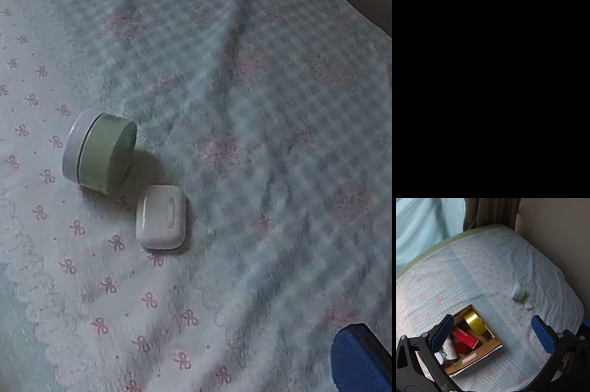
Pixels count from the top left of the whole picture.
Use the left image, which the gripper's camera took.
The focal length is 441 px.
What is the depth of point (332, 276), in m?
0.36
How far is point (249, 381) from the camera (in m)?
0.33
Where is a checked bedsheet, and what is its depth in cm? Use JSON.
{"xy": [285, 57], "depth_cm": 45.4}
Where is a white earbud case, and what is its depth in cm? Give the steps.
Location: (163, 217)
Edge pixels: (161, 184), (161, 251)
Size in the image = 251 − 184 = 67 px
True size ≈ 6.1 cm
Distance = focal length × true size / size in the image = 441 × 6.1 / 67 = 40.2 cm
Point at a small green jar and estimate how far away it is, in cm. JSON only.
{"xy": [103, 151], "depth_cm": 36.0}
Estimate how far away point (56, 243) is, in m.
0.40
